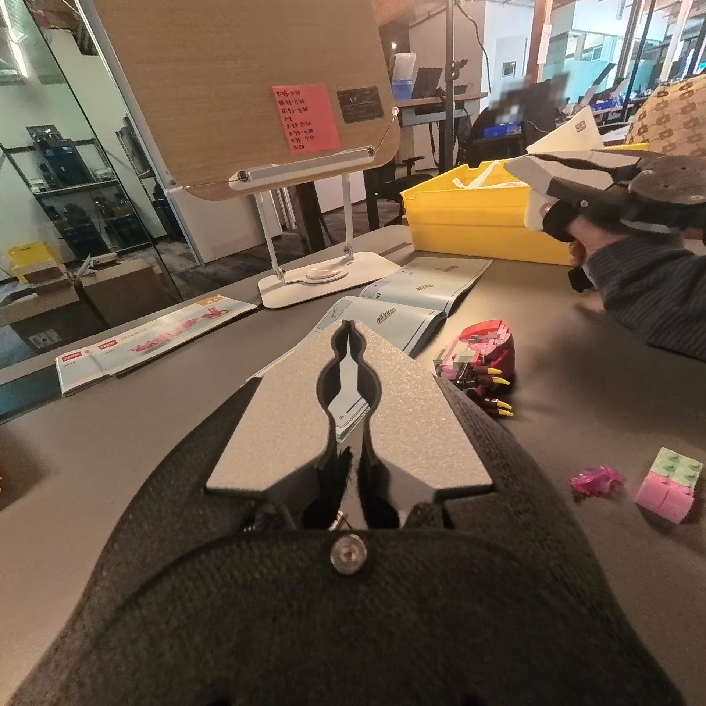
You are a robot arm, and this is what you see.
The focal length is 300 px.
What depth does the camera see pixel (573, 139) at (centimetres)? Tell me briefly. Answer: Looks like 44.4cm.
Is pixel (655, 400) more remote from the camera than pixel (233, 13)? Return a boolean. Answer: False
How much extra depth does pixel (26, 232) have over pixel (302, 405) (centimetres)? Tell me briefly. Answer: By about 441.7cm.
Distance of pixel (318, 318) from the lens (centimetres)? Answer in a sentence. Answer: The depth is 38.3cm.
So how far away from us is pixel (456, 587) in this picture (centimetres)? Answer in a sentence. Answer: It's roughly 4.6cm from the lens.
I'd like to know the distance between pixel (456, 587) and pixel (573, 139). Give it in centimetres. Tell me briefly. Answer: Close to 61.9cm.
